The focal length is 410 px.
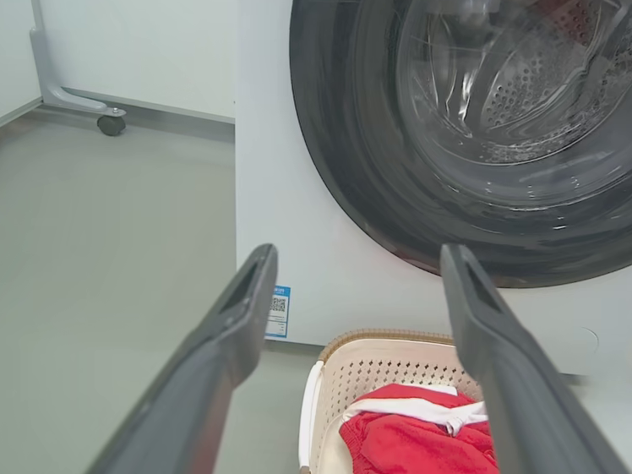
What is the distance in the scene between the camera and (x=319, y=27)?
0.354 m

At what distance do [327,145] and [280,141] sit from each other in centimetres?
6.0

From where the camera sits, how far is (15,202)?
88.8 centimetres

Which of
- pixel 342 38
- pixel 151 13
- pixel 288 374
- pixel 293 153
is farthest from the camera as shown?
pixel 151 13

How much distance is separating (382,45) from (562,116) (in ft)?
0.724

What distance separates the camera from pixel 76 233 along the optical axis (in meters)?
0.838

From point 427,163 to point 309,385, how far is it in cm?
26.5

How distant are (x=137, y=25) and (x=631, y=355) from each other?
136.2cm

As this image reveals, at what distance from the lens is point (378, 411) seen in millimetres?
493

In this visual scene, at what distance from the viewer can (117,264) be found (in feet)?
2.566

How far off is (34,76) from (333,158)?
1.133 m

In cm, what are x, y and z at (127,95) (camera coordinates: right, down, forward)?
(-53.2, -40.0, 122.4)

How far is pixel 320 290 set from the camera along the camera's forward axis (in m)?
0.559

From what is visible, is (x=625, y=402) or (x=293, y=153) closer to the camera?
(x=293, y=153)

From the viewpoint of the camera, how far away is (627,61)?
1.255 feet

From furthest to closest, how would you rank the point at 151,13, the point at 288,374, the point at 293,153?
the point at 151,13 → the point at 288,374 → the point at 293,153

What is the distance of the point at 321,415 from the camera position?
0.447m

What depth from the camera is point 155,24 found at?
3.570 ft

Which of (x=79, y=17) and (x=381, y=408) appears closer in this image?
(x=381, y=408)

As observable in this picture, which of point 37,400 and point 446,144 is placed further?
point 37,400

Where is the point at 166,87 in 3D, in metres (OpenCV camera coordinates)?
(-0.409, -0.413, 1.188)

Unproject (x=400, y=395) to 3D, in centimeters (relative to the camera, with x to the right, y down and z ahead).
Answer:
(10.6, 19.9, 50.3)

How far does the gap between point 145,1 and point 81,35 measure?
0.222 metres
